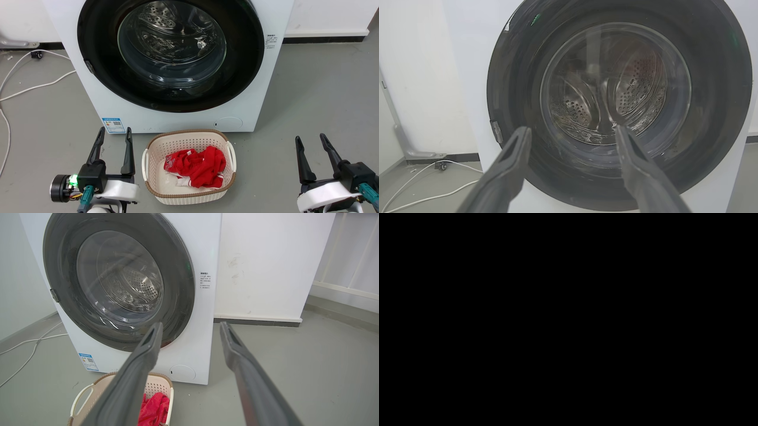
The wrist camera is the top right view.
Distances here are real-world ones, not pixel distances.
**Question:** Next, the distance between the spot at (653, 81) and the spot at (548, 5).
**Answer:** 0.271 metres.

**Question:** Distance of the white washing machine located at (473, 54) from the lens?
**Answer:** 0.421 metres.

**Question:** The spot at (721, 40) and the white washing machine located at (473, 54): distance?
**Answer:** 0.444 metres.

**Question:** What's the camera depth reading for the spot at (548, 5)?
**Answer:** 0.361 metres.

**Question:** The spot at (653, 81) is further than the spot at (496, 44) by how much?
**Answer:** 0.083 metres.

**Question:** Give me the depth of the spot at (668, 61).
**Answer:** 0.438 metres.

**Question:** What depth does the camera see the spot at (721, 40) at?
**Answer:** 0.353 metres.

